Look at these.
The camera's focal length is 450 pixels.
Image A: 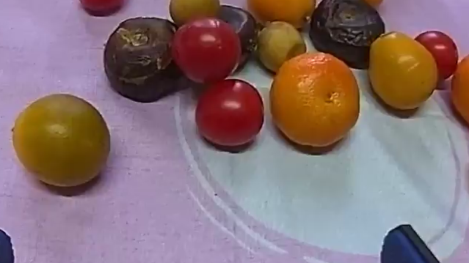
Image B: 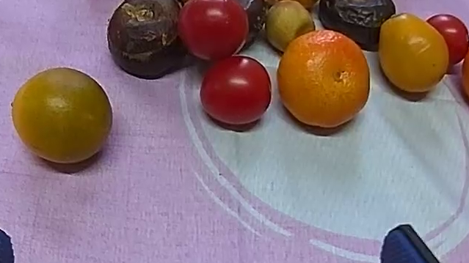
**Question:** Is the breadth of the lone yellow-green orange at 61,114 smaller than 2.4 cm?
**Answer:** no

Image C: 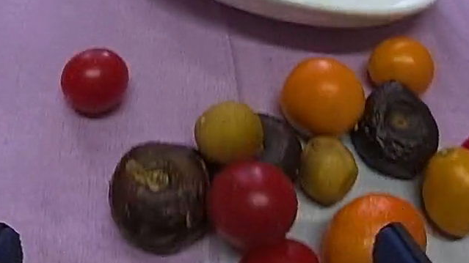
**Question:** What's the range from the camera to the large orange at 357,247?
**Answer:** 14.9 cm

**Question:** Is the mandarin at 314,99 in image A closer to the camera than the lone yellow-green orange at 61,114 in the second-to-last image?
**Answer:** no

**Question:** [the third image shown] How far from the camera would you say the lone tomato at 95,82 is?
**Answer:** 19.2 cm

